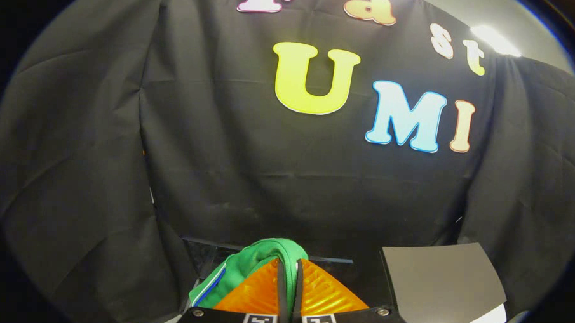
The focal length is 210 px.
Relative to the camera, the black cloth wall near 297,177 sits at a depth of 33.1 inches.
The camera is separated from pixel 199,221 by 32.0 inches.
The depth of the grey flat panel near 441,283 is 10.7 inches.
